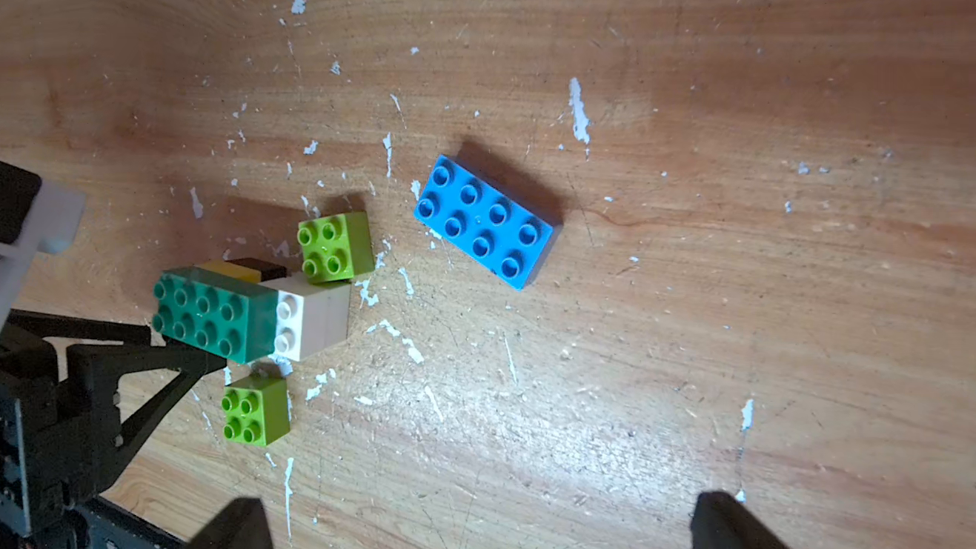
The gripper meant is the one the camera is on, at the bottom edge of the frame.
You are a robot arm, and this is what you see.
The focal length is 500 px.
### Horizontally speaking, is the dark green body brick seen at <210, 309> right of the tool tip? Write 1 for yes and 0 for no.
0

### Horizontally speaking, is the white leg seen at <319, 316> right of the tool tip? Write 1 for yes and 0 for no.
0

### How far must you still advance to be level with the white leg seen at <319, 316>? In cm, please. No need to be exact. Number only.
16

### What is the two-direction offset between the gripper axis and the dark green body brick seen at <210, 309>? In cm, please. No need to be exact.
14 left / 5 down

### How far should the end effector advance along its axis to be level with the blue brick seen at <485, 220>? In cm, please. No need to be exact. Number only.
14

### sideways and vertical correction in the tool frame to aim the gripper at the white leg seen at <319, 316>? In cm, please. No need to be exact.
9 left / 6 down

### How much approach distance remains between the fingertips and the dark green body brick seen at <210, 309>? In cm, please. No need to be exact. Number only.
14

